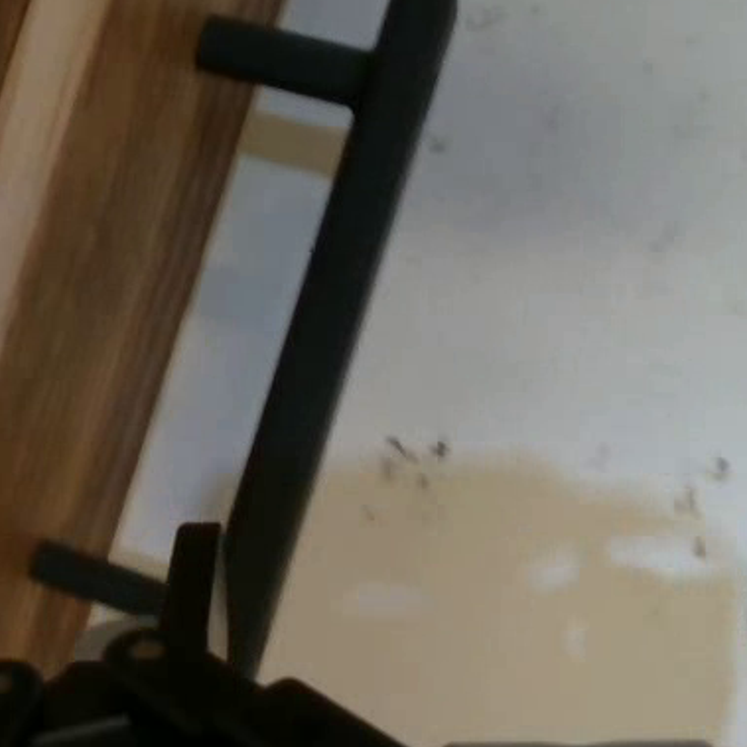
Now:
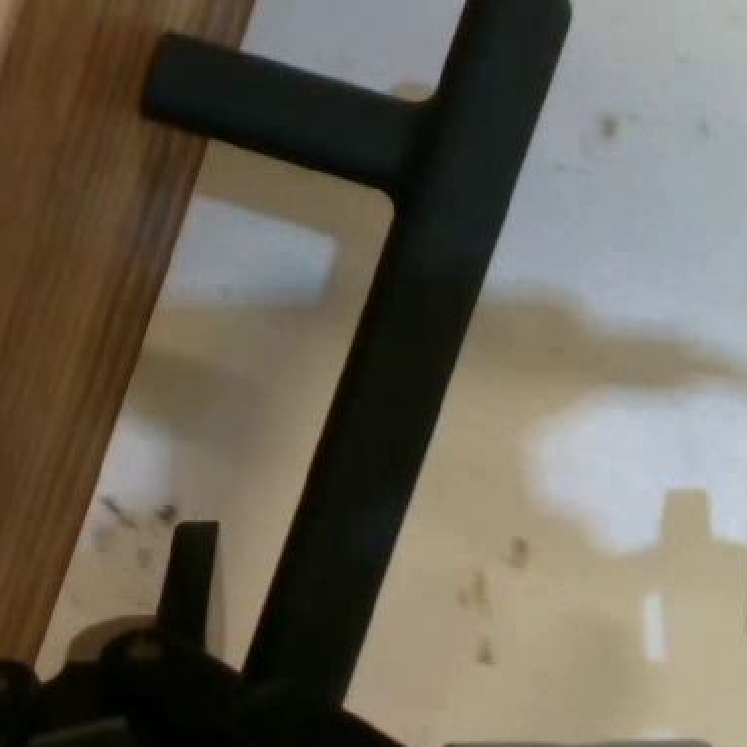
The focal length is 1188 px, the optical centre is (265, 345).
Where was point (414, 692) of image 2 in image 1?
[629, 561]
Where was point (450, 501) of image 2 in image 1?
[651, 417]
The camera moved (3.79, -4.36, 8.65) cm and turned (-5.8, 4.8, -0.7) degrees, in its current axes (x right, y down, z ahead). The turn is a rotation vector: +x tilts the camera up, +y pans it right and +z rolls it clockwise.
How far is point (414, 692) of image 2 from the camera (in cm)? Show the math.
Match in image 1: (629, 561)
Lens distortion: small
Without the rotation = (629, 561) rotated by (5.8, -4.8, 0.7) degrees = (517, 439)
Parallax in y = 439 - 692 = -253 px
Pixels from centre = 439 - 345 = 94 px
Depth = (focal length × move down - pixels from centre × move ahead) / parallax = (1188 × (-4.36) - 94 × 8.65) / (-253) = (-5179.68 - 813.1) / (-253) = -5992.78 / (-253) = 23.7 cm
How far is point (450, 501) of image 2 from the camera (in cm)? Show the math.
Match in image 1: (651, 417)
Lens distortion: small
Without the rotation = (651, 417) rotated by (5.8, -4.8, 0.7) degrees = (543, 300)
Parallax in y = 300 - 501 = -201 px
Pixels from centre = 300 - 345 = -45 px
Depth = (focal length × move down - pixels from centre × move ahead) / parallax = (1188 × (-4.36) - (-45) × 8.65) / (-201) = (-5179.68 - (-389.25)) / (-201) = -4790.43 / (-201) = 23.8 cm
